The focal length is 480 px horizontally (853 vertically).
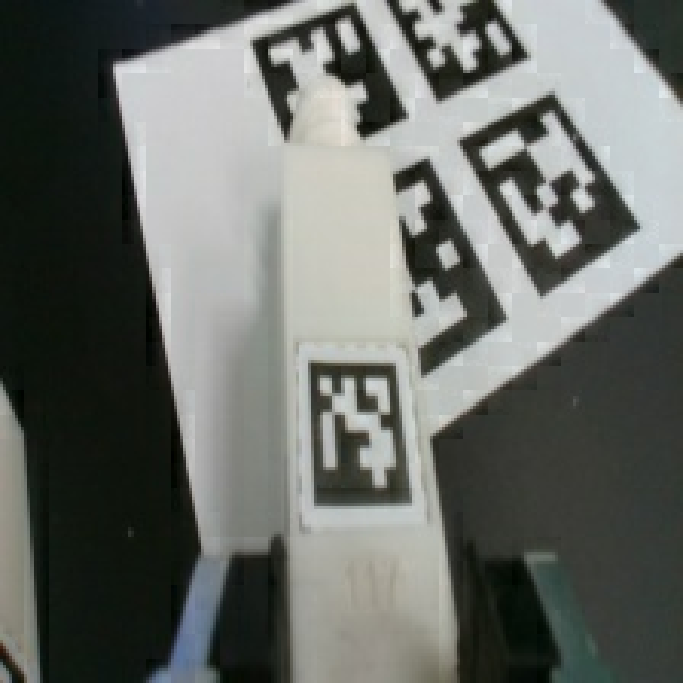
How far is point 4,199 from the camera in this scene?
15.9 cm

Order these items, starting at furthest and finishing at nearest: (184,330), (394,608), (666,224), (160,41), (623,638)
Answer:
(160,41)
(666,224)
(184,330)
(623,638)
(394,608)

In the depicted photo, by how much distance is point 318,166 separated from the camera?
0.372 ft

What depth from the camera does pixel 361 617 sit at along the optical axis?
0.292ft

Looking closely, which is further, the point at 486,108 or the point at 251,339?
the point at 486,108

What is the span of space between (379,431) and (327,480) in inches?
0.51

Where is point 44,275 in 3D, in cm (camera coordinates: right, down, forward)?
(-9.3, -1.0, 14.9)

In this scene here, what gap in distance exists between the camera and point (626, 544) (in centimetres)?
12.8

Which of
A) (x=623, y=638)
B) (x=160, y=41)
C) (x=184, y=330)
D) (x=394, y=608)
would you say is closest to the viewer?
(x=394, y=608)

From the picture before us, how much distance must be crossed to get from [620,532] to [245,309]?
0.367ft

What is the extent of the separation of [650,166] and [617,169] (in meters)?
0.014

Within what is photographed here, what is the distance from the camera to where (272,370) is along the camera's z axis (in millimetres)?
141

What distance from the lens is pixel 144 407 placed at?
0.134 meters

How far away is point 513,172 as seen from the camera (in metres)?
0.180

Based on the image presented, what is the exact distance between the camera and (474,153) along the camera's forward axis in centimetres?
18.2

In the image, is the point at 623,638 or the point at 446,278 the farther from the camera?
the point at 446,278

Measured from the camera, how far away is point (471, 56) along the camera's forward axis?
20.5 centimetres

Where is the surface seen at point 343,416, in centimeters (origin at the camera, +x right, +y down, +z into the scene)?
(-0.1, 1.0, 10.2)

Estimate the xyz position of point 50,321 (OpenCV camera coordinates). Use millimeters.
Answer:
(-87, -2, 143)

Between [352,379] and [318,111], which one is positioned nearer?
[352,379]

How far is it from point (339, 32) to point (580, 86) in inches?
4.00

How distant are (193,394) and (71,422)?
32 millimetres
